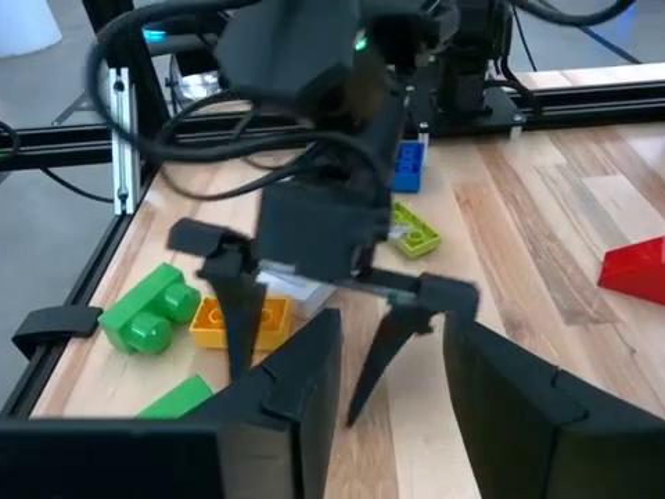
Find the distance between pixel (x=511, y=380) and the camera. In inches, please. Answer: The depth at pixel (x=511, y=380) is 2.7 in.
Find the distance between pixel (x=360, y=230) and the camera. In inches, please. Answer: The depth at pixel (x=360, y=230) is 7.8 in.
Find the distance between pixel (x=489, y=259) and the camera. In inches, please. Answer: The depth at pixel (x=489, y=259) is 14.5 in.
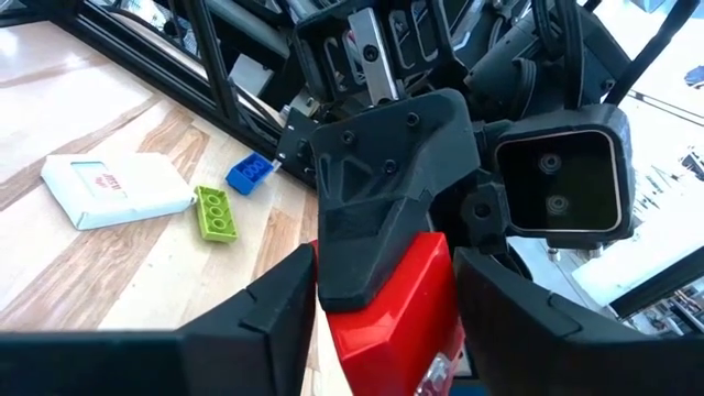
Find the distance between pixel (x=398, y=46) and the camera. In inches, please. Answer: The depth at pixel (x=398, y=46) is 5.6 in.
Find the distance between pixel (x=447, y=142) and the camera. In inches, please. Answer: The depth at pixel (x=447, y=142) is 4.7 in.
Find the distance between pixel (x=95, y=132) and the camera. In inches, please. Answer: The depth at pixel (x=95, y=132) is 13.4 in.
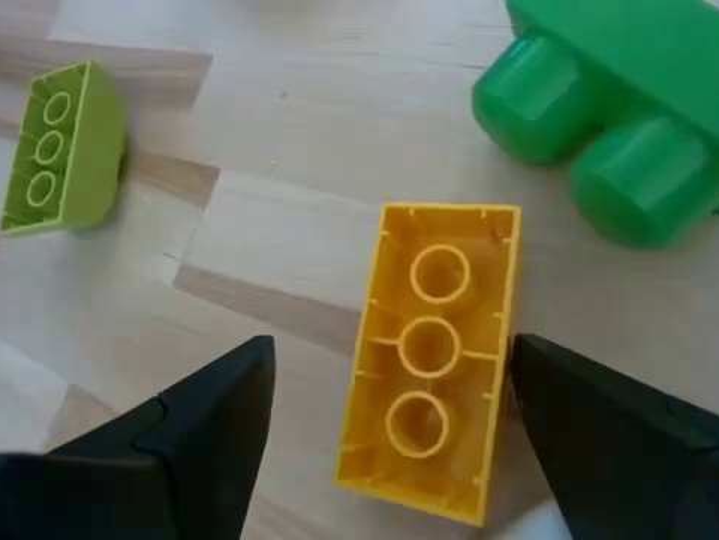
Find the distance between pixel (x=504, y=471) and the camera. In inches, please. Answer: The depth at pixel (x=504, y=471) is 4.2 in.
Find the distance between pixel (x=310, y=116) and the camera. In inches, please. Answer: The depth at pixel (x=310, y=116) is 6.0 in.
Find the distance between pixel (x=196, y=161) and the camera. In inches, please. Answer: The depth at pixel (x=196, y=161) is 6.5 in.
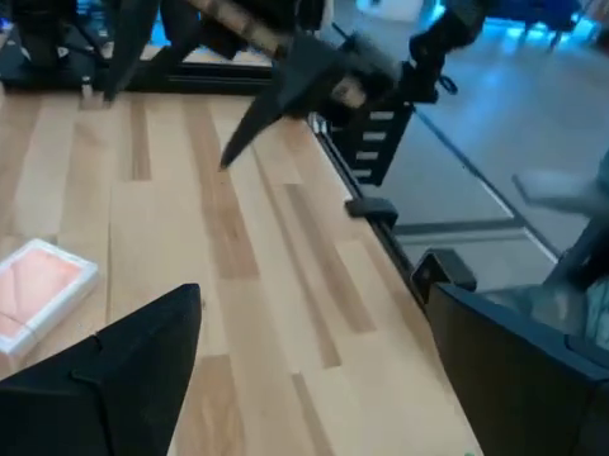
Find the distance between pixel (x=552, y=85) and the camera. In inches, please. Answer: The depth at pixel (x=552, y=85) is 156.5 in.
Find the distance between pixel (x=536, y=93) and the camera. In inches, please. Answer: The depth at pixel (x=536, y=93) is 146.8 in.
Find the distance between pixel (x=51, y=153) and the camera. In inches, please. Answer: The depth at pixel (x=51, y=153) is 17.8 in.
